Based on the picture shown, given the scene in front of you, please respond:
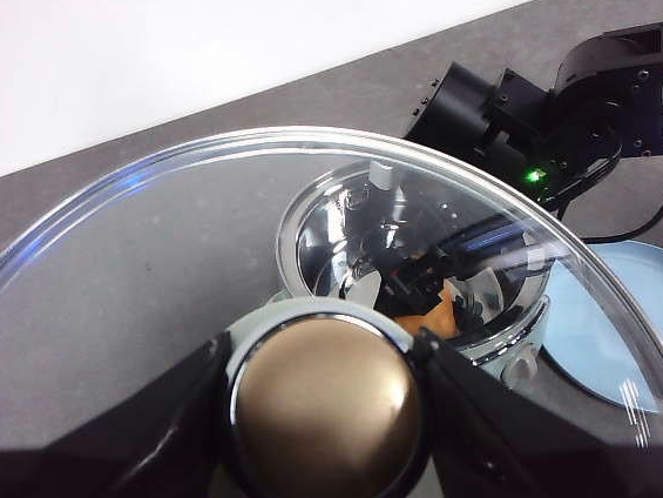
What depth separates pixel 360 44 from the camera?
929 mm

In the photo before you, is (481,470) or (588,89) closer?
(481,470)

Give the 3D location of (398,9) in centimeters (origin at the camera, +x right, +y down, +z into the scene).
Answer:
(11.5, -41.2, 91.5)

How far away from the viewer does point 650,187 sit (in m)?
0.677

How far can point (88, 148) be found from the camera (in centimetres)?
82.7

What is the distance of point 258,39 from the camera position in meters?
0.835

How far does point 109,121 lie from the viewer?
81.2cm

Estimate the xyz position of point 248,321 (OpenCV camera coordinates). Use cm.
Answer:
(-1.9, 1.7, 12.3)

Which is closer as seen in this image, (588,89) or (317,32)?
(588,89)

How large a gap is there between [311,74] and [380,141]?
29.53 inches

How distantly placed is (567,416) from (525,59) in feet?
2.038

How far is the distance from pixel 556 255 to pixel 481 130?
0.486ft

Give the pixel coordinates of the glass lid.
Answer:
(116, 287)

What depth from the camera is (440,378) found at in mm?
105

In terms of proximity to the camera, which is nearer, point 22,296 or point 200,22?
point 22,296

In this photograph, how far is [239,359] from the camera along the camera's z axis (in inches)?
4.39

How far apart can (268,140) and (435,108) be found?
0.166 meters

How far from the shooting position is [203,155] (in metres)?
0.203
